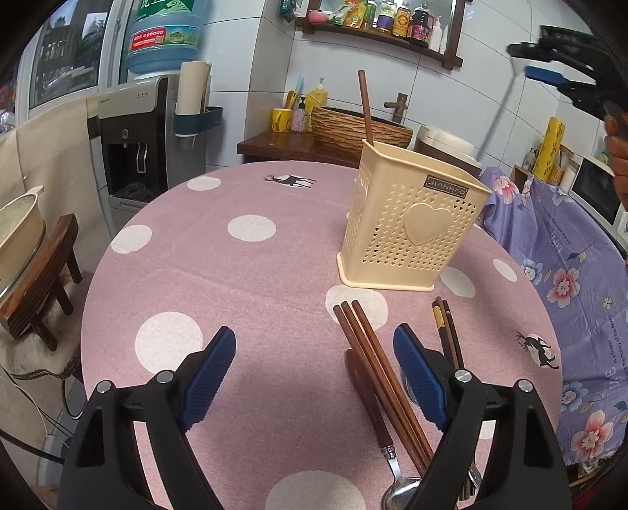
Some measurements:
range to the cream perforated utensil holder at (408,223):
8.7 inches.
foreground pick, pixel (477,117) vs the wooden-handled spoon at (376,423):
The wooden-handled spoon at (376,423).
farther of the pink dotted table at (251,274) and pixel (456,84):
Pixel (456,84).
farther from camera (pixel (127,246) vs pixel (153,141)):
Pixel (153,141).
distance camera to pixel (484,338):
9.5 inches.
